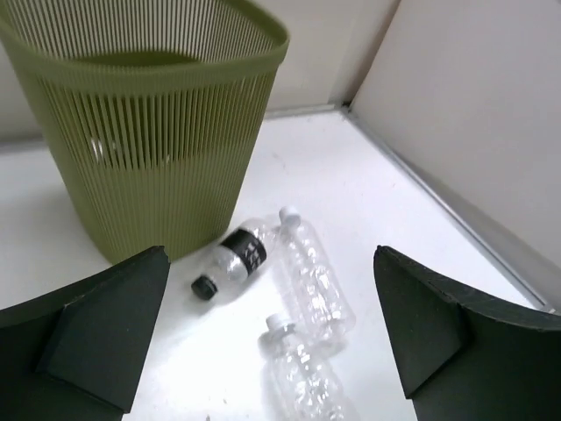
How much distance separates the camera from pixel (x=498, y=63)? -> 0.636 m.
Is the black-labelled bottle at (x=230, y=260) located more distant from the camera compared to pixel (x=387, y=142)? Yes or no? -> No.
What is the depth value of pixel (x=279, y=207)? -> 0.603 m.
